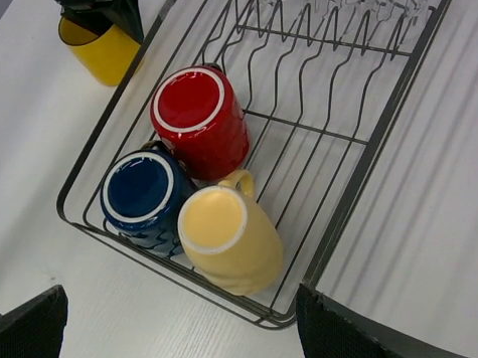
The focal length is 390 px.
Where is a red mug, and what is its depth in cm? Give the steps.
Location: (199, 113)
Opposite edges: (165, 141), (238, 105)
Size in pixels = sqrt((238 - 165)**2 + (141 - 105)**2) = 81 px
Physical size ~ 7.6 cm
Depth = focal length * physical size / size in pixels = 390 * 7.6 / 81 = 36.6 cm
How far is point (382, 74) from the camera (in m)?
0.424
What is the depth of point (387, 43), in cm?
42.1
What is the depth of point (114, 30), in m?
0.477
